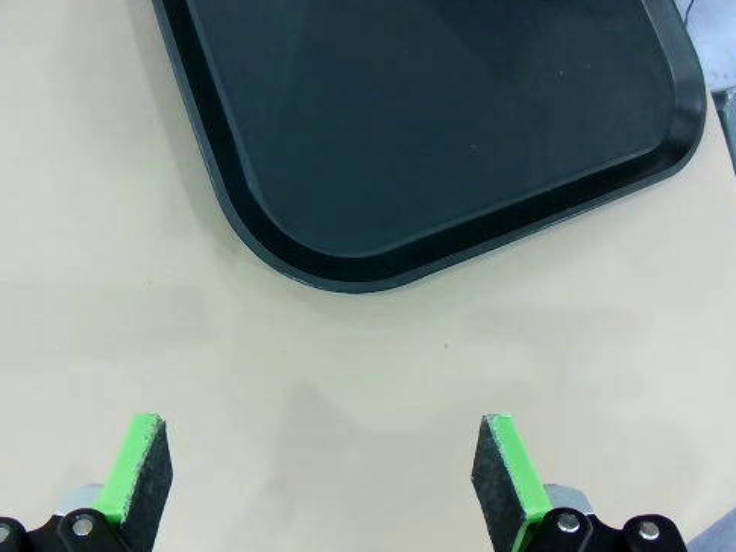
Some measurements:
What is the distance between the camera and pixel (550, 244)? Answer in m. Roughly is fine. roughly 0.26 metres
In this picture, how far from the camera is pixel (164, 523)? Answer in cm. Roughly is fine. roughly 23 centimetres
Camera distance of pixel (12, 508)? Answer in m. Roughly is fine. roughly 0.22 metres
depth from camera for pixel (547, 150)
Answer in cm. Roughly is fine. roughly 25 centimetres
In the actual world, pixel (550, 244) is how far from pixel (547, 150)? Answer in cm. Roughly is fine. roughly 5 centimetres
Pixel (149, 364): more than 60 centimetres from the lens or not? no
